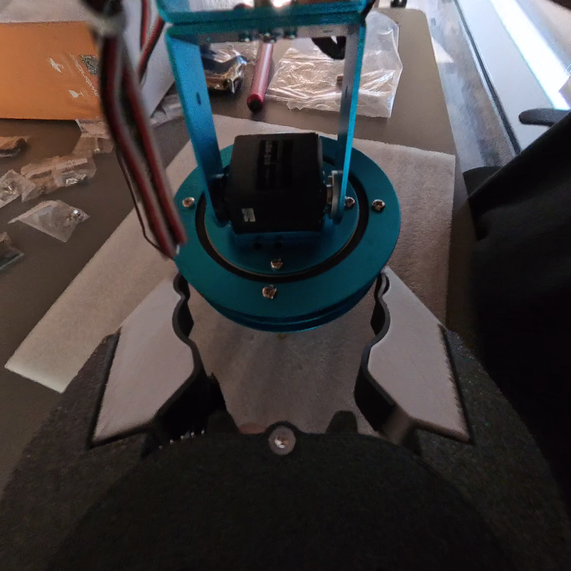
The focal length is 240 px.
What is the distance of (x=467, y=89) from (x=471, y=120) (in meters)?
0.517

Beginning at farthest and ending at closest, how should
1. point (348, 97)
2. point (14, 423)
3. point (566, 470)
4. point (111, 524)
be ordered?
point (14, 423), point (566, 470), point (348, 97), point (111, 524)

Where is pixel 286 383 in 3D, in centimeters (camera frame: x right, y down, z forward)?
(0.1, 6.4, 15.5)

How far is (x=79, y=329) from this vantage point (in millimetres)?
178

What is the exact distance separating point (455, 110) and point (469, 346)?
2841mm

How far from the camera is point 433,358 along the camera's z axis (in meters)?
0.075

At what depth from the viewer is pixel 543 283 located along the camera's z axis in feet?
0.475

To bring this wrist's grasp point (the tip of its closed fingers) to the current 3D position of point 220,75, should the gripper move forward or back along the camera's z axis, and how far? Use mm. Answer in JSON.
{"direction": "forward", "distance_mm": 157}

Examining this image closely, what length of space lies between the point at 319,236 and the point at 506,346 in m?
0.149

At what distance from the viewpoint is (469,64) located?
245.3 cm

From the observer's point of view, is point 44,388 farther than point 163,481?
Yes

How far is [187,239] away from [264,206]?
0.046 m

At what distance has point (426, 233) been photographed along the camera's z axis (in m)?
0.205

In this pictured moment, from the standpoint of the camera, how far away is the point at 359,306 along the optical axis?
177mm

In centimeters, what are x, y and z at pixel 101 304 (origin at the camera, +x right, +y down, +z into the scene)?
(-14.3, 1.5, 18.6)

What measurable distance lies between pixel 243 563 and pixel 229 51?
1.552 feet

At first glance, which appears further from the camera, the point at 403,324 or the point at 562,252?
the point at 562,252

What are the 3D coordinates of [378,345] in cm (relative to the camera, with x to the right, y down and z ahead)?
(3.1, 2.0, 8.0)

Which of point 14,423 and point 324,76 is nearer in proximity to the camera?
point 14,423

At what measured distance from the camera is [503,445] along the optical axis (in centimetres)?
5.4

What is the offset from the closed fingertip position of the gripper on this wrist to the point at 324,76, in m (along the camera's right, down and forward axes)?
(0.053, -0.274, 0.178)

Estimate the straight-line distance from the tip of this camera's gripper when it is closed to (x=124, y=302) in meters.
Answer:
0.133

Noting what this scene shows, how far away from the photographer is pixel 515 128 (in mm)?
1832

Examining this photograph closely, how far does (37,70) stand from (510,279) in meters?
0.483

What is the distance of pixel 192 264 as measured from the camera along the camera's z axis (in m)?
0.112

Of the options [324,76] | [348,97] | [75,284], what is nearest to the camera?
[348,97]

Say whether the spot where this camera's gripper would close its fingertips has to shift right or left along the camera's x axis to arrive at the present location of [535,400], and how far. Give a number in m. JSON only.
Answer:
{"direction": "right", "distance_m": 0.147}
